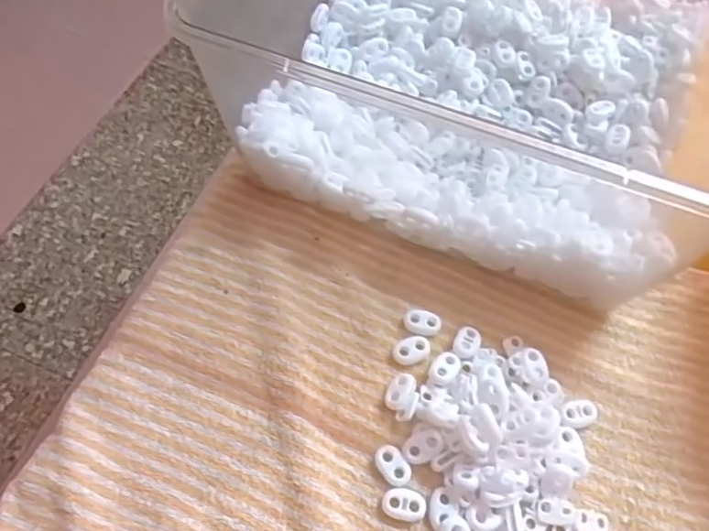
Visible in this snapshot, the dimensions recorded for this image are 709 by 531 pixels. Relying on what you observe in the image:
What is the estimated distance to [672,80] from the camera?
408 millimetres

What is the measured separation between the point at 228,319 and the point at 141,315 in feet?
0.171

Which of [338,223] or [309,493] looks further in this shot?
[338,223]

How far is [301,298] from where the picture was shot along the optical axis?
0.373 m

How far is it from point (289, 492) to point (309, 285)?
0.124m

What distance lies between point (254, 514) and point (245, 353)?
0.294 feet

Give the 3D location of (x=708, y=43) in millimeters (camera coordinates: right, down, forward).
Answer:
(247, -155, 420)

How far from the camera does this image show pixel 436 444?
32.1 centimetres

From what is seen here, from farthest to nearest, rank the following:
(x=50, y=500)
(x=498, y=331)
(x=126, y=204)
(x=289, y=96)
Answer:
(x=126, y=204)
(x=289, y=96)
(x=498, y=331)
(x=50, y=500)

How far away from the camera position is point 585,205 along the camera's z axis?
1.215 feet

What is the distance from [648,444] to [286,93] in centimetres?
31.4

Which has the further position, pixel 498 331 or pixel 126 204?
pixel 126 204

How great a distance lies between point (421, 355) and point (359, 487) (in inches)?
3.24

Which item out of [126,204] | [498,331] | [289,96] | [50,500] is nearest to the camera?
[50,500]

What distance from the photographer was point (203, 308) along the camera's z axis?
1.216 feet

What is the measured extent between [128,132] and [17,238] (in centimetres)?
27.4

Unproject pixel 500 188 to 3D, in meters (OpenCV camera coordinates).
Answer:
(0.097, -0.051, 0.399)

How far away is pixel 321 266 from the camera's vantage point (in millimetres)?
385

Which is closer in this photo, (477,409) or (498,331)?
(477,409)

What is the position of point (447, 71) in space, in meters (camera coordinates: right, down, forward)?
(0.067, -0.139, 0.432)

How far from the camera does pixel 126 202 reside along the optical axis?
40.09 inches

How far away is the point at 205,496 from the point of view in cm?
31.3

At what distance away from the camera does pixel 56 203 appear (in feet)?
3.365
